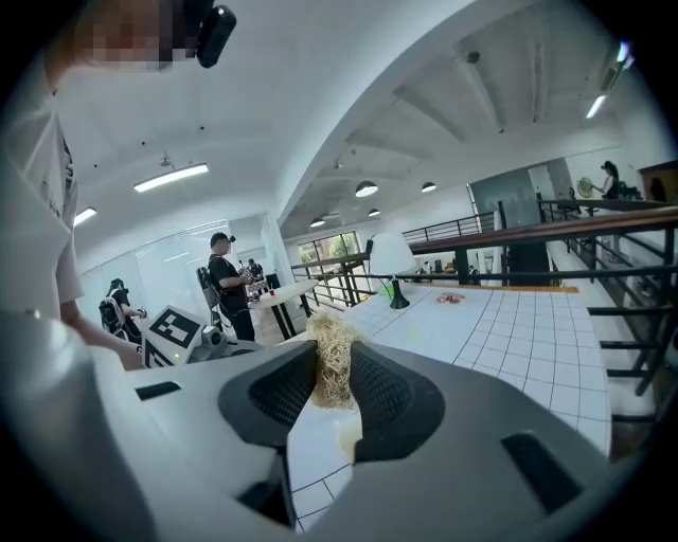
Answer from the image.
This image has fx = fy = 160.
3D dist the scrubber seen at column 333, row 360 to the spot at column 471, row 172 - 21.3 ft
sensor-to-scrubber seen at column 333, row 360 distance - 0.3 ft
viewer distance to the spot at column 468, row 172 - 12.6 ft
